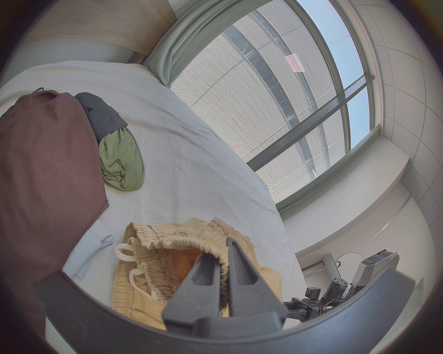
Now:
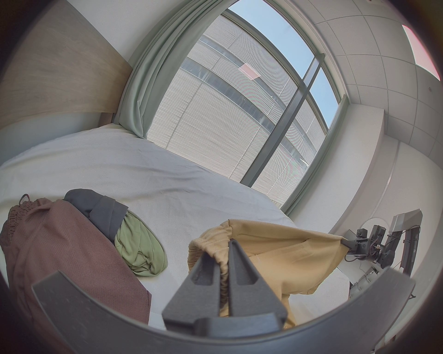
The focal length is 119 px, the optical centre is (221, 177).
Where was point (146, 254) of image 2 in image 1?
[123, 164]
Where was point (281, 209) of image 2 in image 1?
[275, 204]
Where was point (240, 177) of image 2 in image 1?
[248, 160]
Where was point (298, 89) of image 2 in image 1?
[337, 96]
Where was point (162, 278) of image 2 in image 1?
[128, 196]
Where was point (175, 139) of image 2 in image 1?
[197, 98]
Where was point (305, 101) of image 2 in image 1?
[339, 111]
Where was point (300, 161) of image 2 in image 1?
[311, 171]
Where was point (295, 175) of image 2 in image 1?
[300, 179]
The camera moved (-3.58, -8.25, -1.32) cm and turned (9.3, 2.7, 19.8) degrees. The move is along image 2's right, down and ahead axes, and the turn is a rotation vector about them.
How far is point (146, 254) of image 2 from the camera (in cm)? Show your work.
Match in image 1: (123, 164)
Lens distortion: too large to triangulate
Estimated depth ~ 18.7 cm
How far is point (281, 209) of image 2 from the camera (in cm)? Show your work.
Match in image 1: (275, 204)
Lens distortion: too large to triangulate
Estimated depth ~ 188.0 cm
